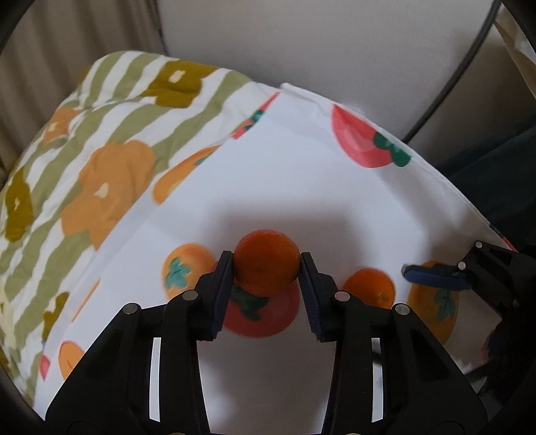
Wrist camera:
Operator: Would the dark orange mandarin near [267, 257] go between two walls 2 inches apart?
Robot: yes
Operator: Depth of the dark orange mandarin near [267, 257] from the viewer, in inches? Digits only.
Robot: 4.0
